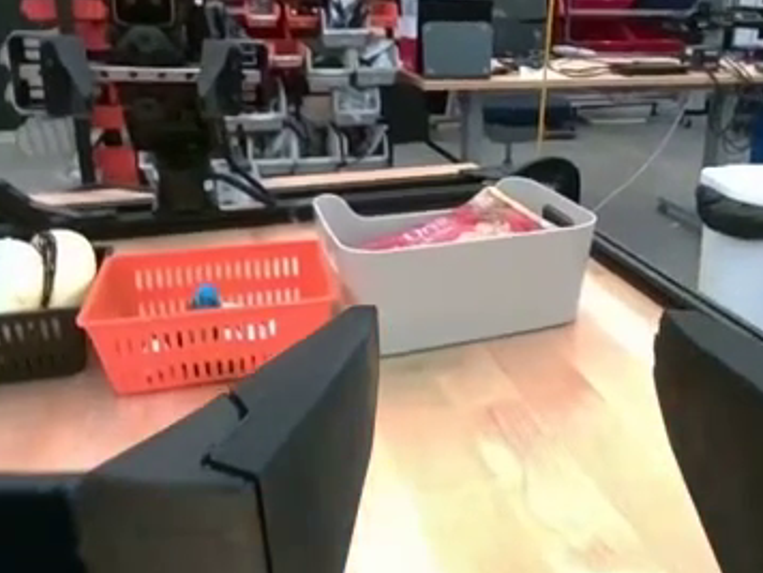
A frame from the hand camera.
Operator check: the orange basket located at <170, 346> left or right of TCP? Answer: For the orange basket located at <170, 346>, it's left.
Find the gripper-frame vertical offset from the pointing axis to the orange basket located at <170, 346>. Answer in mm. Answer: You'd move 164 millimetres down.
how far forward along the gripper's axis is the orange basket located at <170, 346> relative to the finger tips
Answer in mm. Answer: About 263 millimetres.
